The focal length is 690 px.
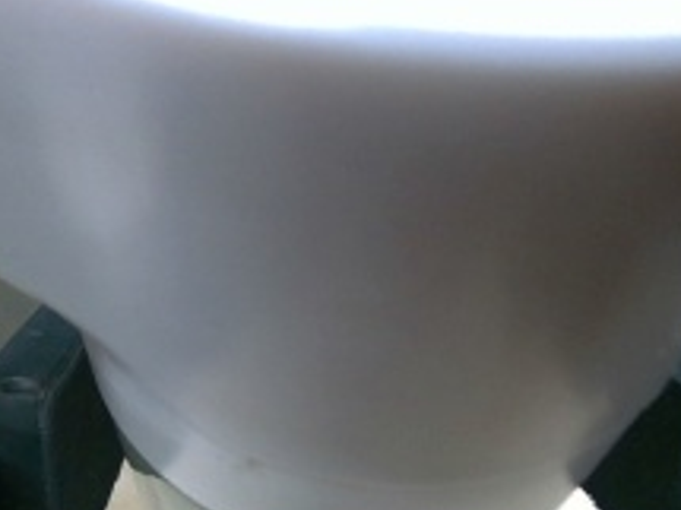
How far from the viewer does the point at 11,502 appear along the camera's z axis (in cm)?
6.7

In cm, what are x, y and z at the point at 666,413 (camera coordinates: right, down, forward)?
(3.6, 1.8, 7.9)

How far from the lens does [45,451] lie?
66mm

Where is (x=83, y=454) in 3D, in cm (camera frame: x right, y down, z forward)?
(-2.9, 2.3, 7.6)

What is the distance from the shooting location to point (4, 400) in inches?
2.58

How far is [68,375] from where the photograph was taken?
0.072 meters

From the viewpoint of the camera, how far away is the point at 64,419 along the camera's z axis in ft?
0.230

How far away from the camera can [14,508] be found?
68 millimetres

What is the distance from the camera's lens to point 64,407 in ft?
0.230

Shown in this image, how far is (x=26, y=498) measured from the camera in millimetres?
67

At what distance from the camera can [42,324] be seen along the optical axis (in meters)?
0.080
